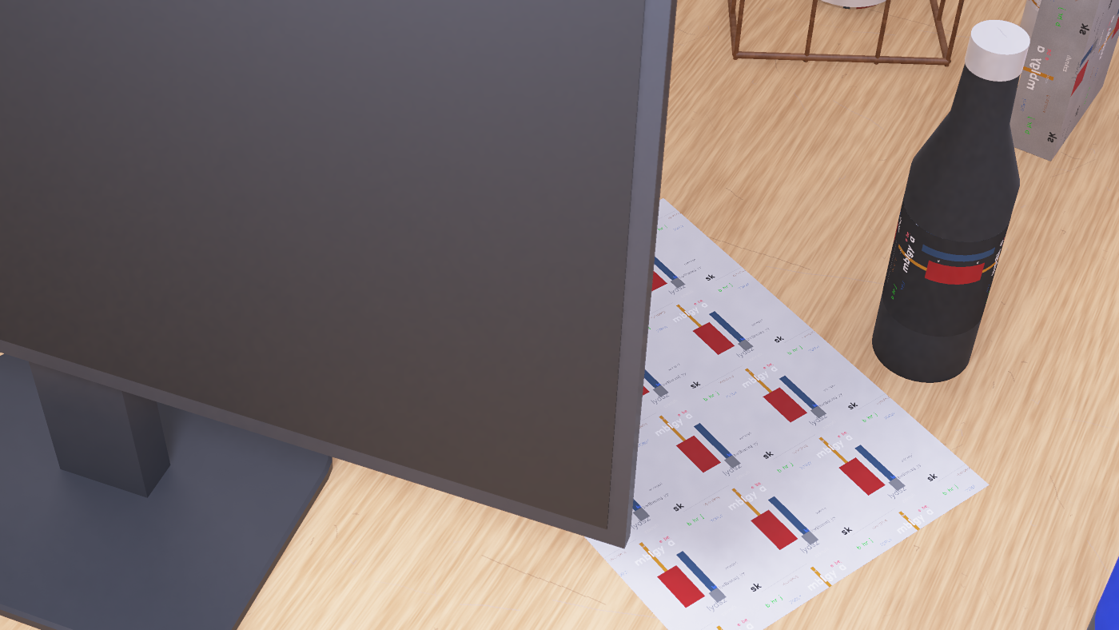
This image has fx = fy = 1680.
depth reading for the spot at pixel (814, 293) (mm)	1060
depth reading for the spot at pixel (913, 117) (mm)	1187
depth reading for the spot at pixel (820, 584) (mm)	903
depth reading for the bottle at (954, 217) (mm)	916
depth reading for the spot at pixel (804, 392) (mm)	1000
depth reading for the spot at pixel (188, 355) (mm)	799
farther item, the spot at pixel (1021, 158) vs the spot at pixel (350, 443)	spot at pixel (1021, 158)
